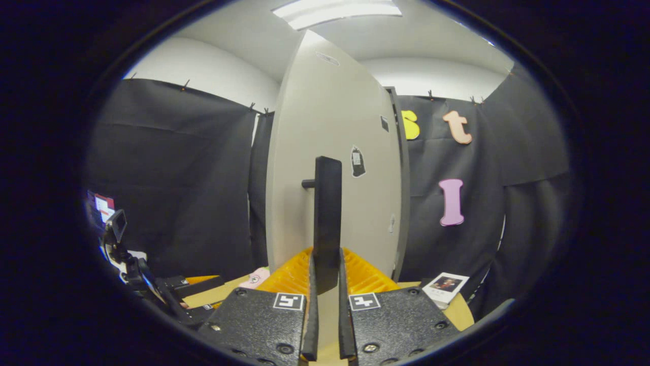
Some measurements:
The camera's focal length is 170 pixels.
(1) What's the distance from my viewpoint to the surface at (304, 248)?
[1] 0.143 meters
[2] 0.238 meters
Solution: 1
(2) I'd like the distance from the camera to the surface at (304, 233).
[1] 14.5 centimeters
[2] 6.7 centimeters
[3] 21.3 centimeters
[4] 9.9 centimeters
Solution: 1
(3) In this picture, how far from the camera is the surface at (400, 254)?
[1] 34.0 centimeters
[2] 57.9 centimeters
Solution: 1
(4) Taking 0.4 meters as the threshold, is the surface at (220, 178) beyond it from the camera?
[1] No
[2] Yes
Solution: 2
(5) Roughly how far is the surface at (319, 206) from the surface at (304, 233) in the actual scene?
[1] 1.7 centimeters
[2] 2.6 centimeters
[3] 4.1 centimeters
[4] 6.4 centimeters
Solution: 3
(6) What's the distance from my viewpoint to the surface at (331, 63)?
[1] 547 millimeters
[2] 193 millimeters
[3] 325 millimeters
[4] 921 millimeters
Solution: 2
